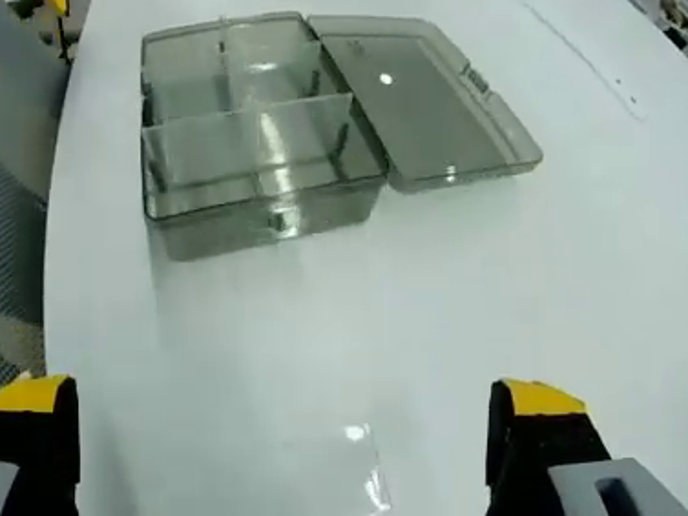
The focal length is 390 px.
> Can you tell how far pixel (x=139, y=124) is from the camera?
228 mm.
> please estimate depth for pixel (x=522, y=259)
223 mm.
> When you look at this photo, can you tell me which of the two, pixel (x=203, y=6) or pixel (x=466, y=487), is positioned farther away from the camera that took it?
Pixel (x=203, y=6).
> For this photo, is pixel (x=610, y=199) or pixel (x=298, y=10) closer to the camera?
Pixel (x=610, y=199).
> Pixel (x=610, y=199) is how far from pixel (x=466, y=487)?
243 mm.
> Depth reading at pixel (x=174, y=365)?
167 mm.
